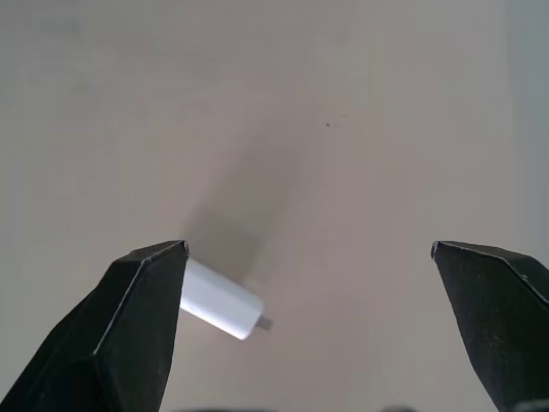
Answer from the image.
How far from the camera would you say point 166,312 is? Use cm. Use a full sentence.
The estimated depth of point 166,312 from the camera is 8.7 centimeters.
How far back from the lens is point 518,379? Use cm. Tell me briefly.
Judging by eye, point 518,379 is 7.1 centimeters from the camera.
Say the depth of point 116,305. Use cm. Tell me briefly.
Point 116,305 sits 6.6 centimeters from the camera.
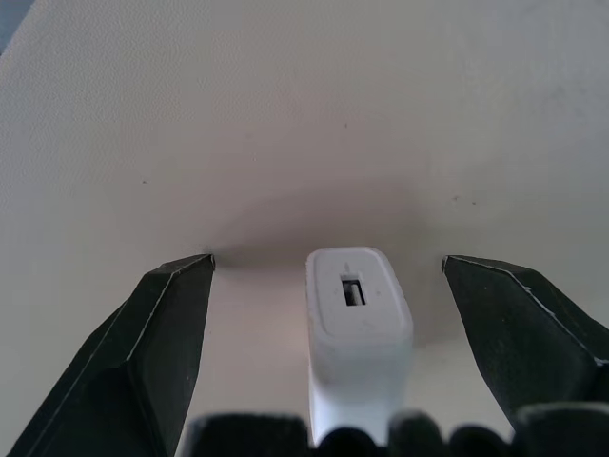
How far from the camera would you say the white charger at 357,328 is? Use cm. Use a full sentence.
The estimated depth of the white charger at 357,328 from the camera is 7.7 centimeters.
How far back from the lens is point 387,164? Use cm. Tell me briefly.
Judging by eye, point 387,164 is 9.8 centimeters from the camera.
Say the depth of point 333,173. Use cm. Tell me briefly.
Point 333,173 sits 9.9 centimeters from the camera.
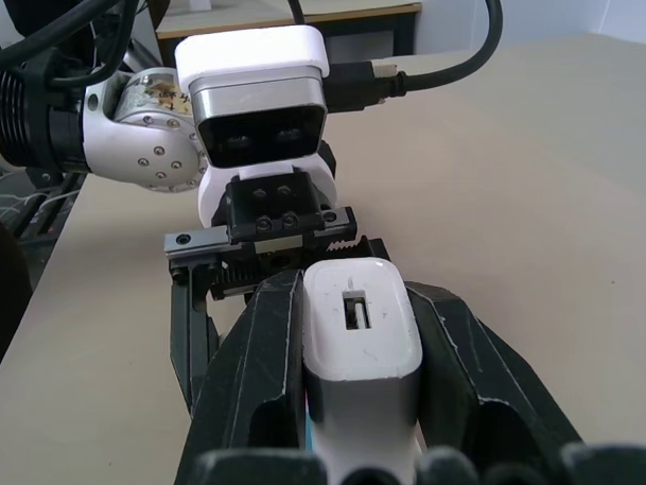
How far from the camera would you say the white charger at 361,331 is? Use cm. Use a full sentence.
The estimated depth of the white charger at 361,331 from the camera is 7.9 centimeters.
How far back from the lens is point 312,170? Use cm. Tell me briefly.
Judging by eye, point 312,170 is 18.9 centimeters from the camera.
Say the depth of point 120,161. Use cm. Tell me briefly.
Point 120,161 sits 22.4 centimeters from the camera.
